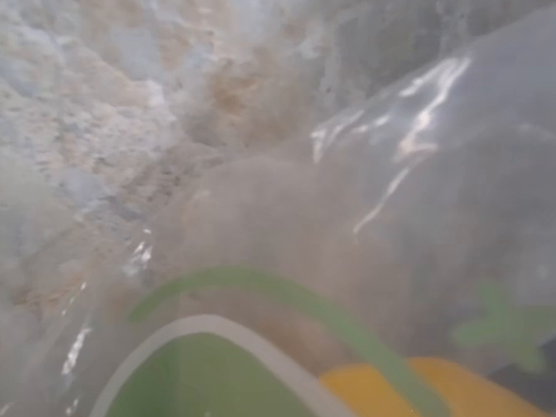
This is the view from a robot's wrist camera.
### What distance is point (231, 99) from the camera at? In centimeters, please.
10.3 centimeters

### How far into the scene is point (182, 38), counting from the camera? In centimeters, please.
9.6 centimeters

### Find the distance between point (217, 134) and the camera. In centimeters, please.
10.1 centimeters

